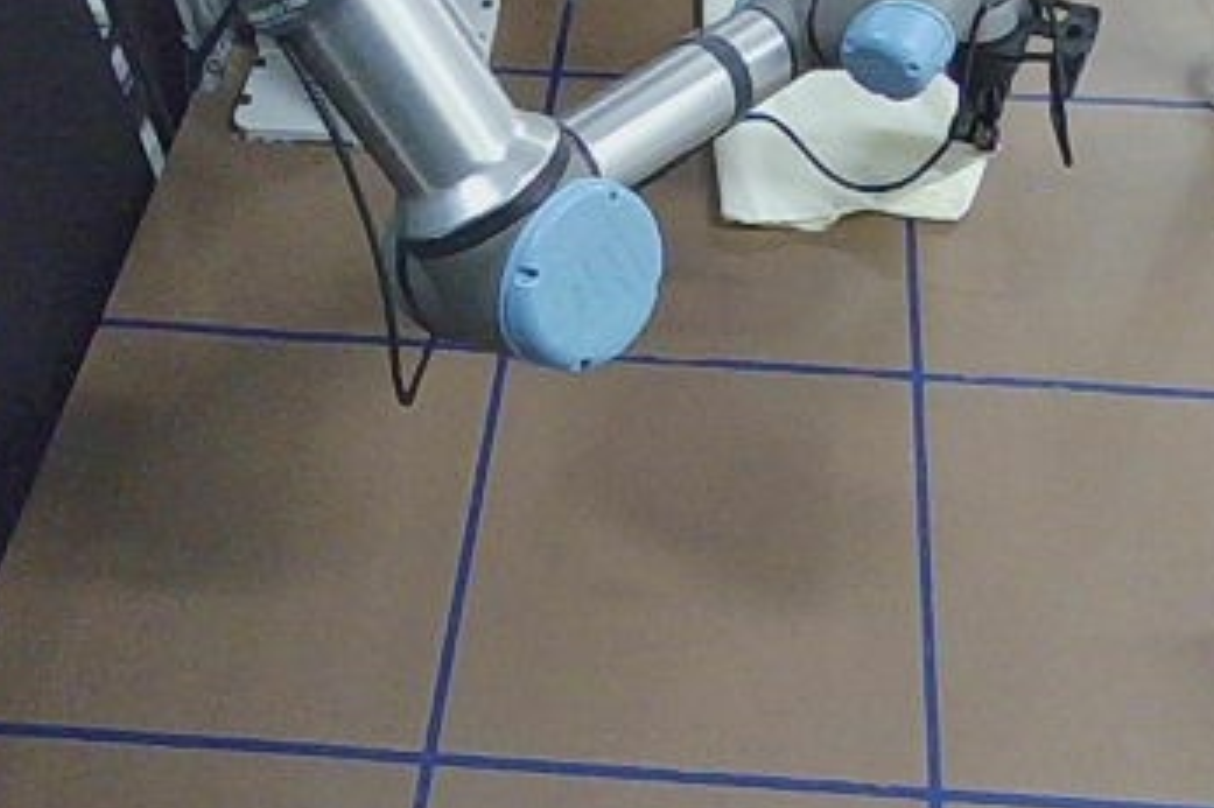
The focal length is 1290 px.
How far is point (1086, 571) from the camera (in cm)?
111.6
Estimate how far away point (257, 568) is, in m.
1.11
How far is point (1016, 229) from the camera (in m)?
1.34
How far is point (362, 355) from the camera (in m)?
1.24
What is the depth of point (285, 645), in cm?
107.2
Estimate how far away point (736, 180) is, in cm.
134.5
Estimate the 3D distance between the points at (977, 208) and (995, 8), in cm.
32.2
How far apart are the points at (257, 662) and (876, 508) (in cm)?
54.3
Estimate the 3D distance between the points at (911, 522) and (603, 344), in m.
0.46
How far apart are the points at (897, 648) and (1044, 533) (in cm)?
18.0
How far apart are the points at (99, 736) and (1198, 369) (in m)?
1.03
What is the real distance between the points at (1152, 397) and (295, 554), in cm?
79.9
